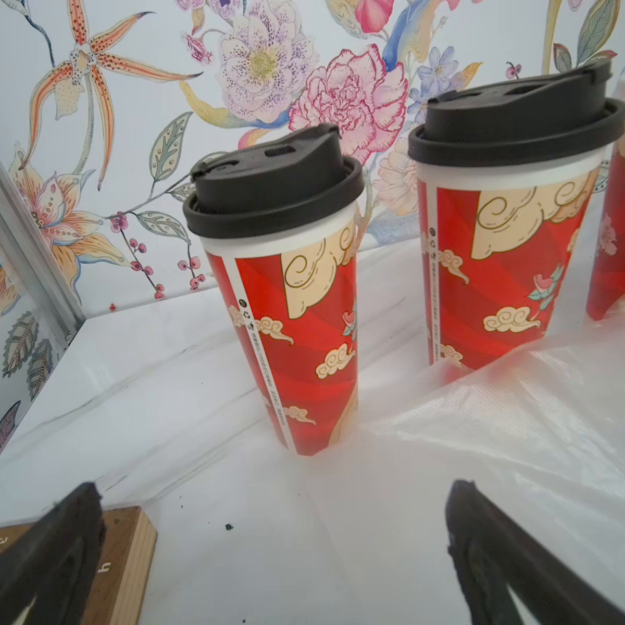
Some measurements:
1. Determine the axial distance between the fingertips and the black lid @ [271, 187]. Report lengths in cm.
8.4
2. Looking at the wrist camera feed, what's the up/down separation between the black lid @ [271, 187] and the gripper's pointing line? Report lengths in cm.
up 6.3
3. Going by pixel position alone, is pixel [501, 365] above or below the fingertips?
above
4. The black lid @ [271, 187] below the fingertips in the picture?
no
